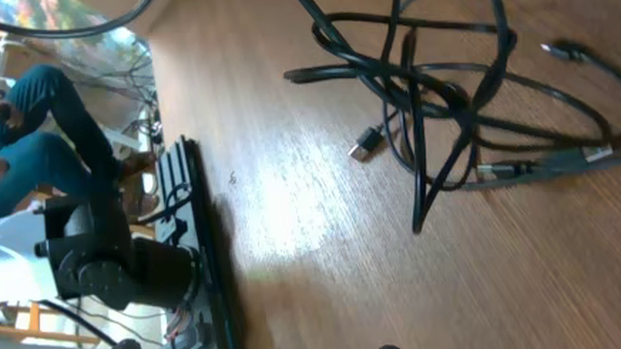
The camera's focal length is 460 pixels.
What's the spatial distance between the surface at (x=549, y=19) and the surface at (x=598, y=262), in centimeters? Close to 16.5 centimeters.
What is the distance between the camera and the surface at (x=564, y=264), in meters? I'd estimate 0.271 meters.
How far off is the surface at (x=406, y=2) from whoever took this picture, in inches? Somewhere near 16.6 inches.
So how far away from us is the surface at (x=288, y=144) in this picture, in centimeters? The surface at (x=288, y=144) sits about 46.4 centimeters away.
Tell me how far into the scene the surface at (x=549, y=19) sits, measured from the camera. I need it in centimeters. Depth: 32.8 centimeters.
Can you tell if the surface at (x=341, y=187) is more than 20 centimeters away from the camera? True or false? true
